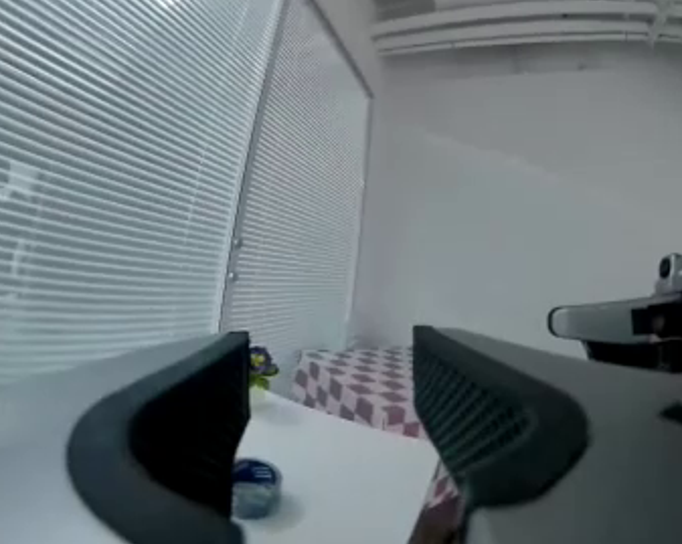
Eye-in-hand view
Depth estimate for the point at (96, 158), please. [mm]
roughly 454mm
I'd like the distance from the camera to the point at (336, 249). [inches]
roughly 58.0in
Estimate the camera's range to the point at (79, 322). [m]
roughly 0.498m
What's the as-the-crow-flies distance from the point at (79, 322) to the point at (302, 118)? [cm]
roughly 95.5cm
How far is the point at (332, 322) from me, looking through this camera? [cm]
roughly 155.6cm
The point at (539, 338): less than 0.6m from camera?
nope
